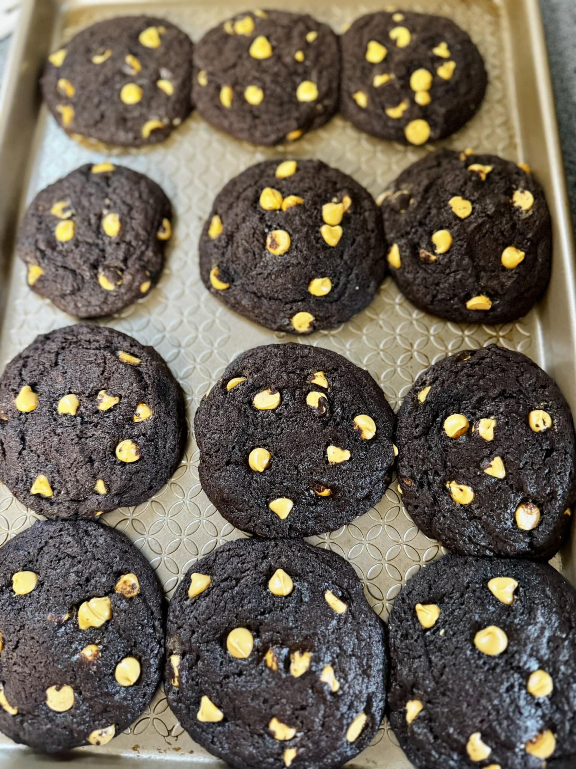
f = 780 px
4 cm of clearance, enough for the round cookie at pixel 294,441? Format: JSON
=> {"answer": false}
What's the range from the camera to the round cookie at pixel 294,441 in cm? Format: JSON
=> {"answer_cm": 35.6}
